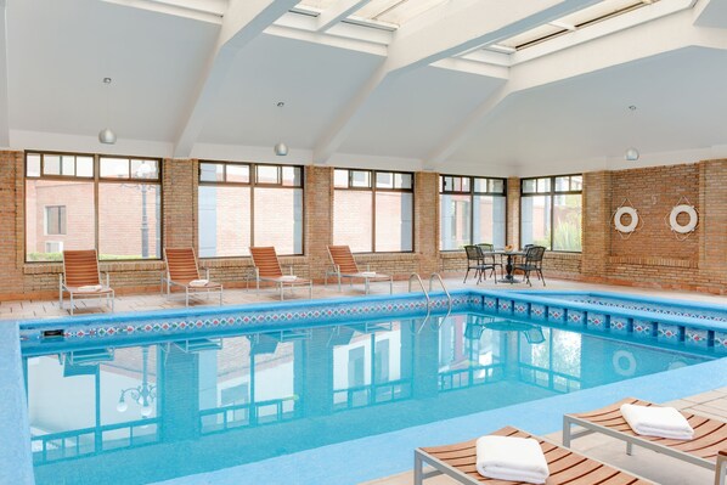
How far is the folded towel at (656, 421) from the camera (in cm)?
286.3
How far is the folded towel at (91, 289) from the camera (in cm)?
851.6
